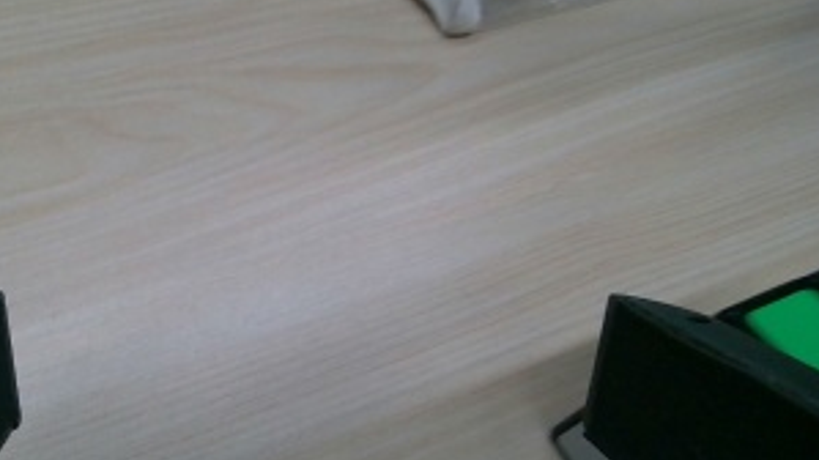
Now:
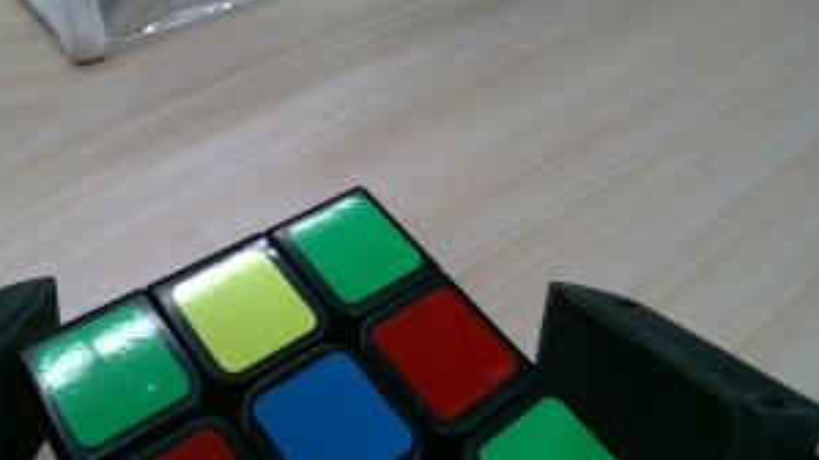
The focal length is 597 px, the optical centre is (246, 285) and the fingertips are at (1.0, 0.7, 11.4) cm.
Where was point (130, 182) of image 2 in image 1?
[508, 134]
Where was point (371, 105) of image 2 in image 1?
[708, 99]
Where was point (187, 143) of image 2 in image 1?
[551, 110]
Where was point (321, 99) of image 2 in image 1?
[662, 89]
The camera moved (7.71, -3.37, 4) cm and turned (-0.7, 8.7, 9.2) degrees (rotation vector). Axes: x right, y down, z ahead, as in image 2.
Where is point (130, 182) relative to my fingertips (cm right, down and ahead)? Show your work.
Same point in image 1: (508, 134)
Lens distortion: small
Corrected for the turn = (508, 134) rotated by (0.7, -8.7, -9.2) degrees = (381, 103)
Disparity in x = 381 - 130 = 251 px
Pixels from centre = 381 - 246 = 135 px
Depth = (focal length × move right - pixels from centre × move ahead) / disparity = (597 × 7.71 - 135 × 4) / 251 = (4602.87 - 540) / 251 = 4062.87 / 251 = 16.2 cm
Right of the camera = (x - centre x) × depth / focal length = (130 - 246) × 16.2 / 597 = -3.1 cm
Down from the camera = (y - centre y) × depth / focal length = (182 - 285) × 16.2 / 597 = -2.8 cm
Offset = (right, down, depth) - fingertips = (-3.1, -2.8, 16.2) - (1.0, 0.7, 11.4) = (-4.1, -3.5, 4.8) cm
Is that point where the fingertips would close? no
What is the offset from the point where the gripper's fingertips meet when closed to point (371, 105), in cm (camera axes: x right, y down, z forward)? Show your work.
Same point in image 1: (708, 99)
Lens distortion: small
Corrected for the turn = (708, 99) rotated by (0.7, -8.7, -9.2) degrees = (548, 50)
Disparity in x = 548 - 371 = 177 px
Pixels from centre = 548 - 246 = 302 px
Depth = (focal length × move right - pixels from centre × move ahead) / disparity = (597 × 7.71 - 302 × 4) / 177 = (4602.87 - 1208) / 177 = 3394.87 / 177 = 19.2 cm
Right of the camera = (x - centre x) × depth / focal length = (371 - 246) × 19.2 / 597 = 4.0 cm
Down from the camera = (y - centre y) × depth / focal length = (105 - 285) × 19.2 / 597 = -5.8 cm
Offset = (right, down, depth) - fingertips = (4.0, -5.8, 19.2) - (1.0, 0.7, 11.4) = (3.0, -6.5, 7.8) cm
Is that point where the fingertips would close? no
